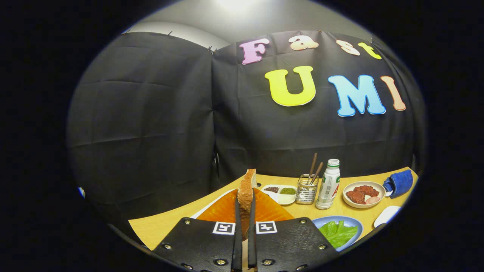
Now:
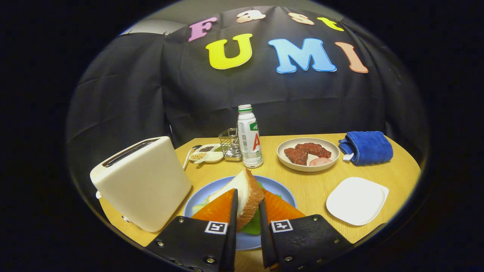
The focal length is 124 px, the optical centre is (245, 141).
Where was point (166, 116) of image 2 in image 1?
[216, 144]
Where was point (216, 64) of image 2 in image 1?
[278, 98]
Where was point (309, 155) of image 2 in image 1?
[365, 196]
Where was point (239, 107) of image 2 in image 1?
[329, 161]
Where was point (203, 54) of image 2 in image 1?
[262, 83]
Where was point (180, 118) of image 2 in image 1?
[233, 149]
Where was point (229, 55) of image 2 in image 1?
[292, 90]
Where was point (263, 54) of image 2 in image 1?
[324, 93]
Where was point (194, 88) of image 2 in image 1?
[254, 122]
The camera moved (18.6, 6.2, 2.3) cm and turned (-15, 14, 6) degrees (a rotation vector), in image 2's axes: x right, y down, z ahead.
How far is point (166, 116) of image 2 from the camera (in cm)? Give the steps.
Same point in image 1: (216, 144)
Lens distortion: too large to triangulate
Estimated depth ≈ 89.2 cm
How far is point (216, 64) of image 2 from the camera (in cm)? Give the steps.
Same point in image 1: (278, 98)
Lens distortion: too large to triangulate
Estimated depth ≈ 61.6 cm
